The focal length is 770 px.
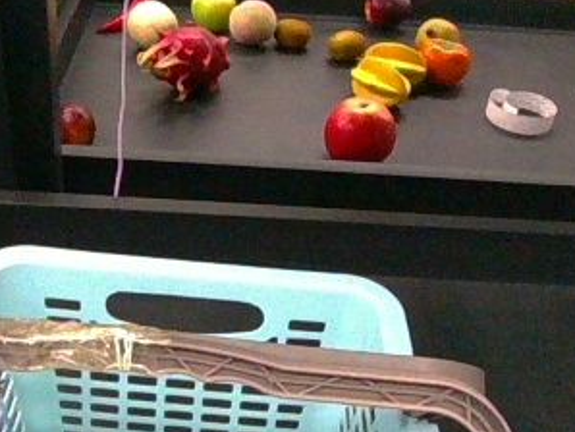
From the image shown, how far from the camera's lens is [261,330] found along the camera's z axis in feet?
1.773

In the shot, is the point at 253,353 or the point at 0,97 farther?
the point at 0,97

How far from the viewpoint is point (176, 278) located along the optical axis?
52.7 cm

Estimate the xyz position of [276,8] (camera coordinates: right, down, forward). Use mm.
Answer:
(-23, -403, 1498)

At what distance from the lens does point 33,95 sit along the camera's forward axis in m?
0.779

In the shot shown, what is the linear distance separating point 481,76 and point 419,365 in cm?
114.2

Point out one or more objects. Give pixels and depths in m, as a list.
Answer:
- handle [230, 367]: 0.287 m
- empty basket [193, 292]: 0.530 m

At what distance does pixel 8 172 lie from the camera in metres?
0.794

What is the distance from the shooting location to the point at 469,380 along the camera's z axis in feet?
0.982

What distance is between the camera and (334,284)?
53.8 centimetres

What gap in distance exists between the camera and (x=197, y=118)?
1.119 meters

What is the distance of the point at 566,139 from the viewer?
1.191 metres

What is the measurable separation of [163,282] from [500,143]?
0.762 metres

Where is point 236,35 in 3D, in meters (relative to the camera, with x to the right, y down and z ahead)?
(-0.092, -0.319, 1.359)

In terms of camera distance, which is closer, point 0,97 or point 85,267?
point 85,267

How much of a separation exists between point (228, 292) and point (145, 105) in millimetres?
671

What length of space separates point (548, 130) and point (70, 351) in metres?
1.060
